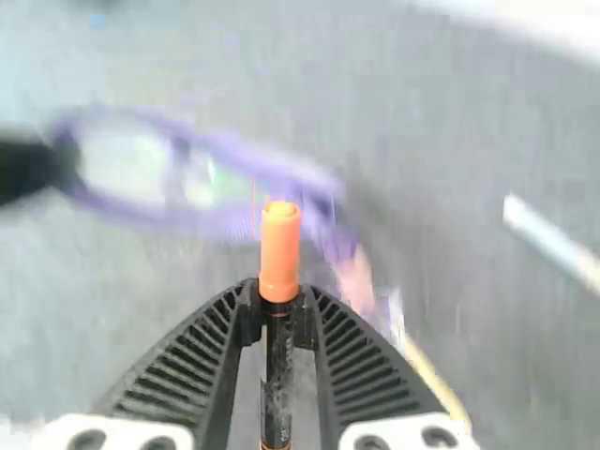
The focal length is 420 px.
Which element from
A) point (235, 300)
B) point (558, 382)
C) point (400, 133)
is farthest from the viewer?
point (400, 133)

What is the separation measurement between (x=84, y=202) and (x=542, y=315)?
38.8 centimetres

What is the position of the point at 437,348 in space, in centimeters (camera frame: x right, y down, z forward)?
(9.2, 8.8, 30.5)

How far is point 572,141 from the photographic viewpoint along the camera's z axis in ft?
1.210

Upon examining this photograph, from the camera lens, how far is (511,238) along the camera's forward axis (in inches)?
13.24

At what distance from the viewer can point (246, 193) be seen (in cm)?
37.2

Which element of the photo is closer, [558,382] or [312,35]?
[558,382]

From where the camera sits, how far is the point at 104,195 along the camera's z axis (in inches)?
15.06

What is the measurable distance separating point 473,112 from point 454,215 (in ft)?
0.353

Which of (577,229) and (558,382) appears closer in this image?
(558,382)

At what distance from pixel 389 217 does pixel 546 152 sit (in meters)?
0.149

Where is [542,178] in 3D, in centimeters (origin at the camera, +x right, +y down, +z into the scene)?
(19.6, -4.0, 35.6)

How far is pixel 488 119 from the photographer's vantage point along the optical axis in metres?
0.385

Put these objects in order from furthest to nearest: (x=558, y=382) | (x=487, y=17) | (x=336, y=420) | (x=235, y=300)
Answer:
(x=487, y=17) > (x=558, y=382) > (x=235, y=300) > (x=336, y=420)

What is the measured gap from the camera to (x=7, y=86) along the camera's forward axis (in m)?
0.449

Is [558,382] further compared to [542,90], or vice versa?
[542,90]

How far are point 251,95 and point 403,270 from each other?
22.7 cm

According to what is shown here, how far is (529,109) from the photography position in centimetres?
38.6

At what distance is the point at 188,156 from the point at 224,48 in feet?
0.442

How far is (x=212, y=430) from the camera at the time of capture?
3.10 inches

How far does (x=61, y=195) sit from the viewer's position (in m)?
0.385

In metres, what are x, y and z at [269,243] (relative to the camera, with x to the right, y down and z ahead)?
(-0.011, 0.005, 0.117)

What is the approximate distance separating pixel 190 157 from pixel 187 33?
161 millimetres
